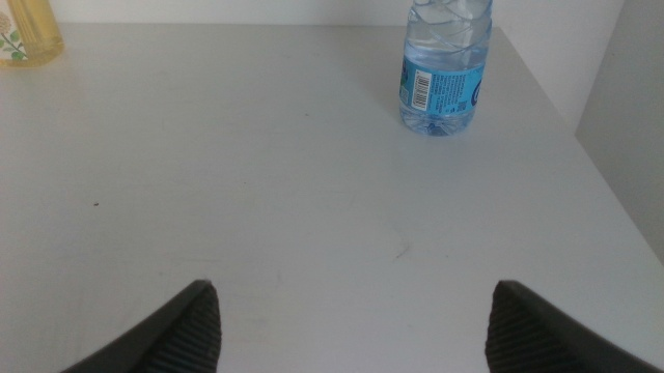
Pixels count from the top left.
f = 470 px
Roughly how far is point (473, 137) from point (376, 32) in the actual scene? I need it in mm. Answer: 240mm
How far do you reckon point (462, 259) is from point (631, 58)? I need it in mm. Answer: 415mm
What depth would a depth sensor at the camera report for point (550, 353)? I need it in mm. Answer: 89mm
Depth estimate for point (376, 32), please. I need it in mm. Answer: 578mm
